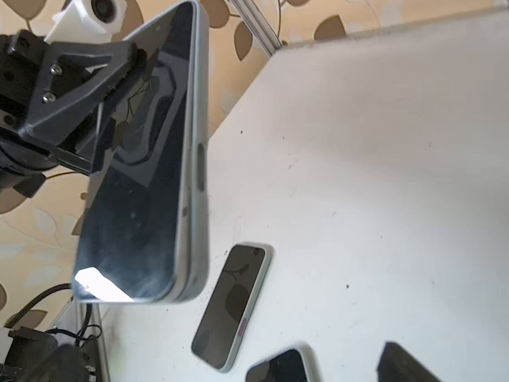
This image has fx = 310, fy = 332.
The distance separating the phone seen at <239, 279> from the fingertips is 32.1cm.
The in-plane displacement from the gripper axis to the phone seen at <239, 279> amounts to 1.9cm to the right and 20.0cm down.
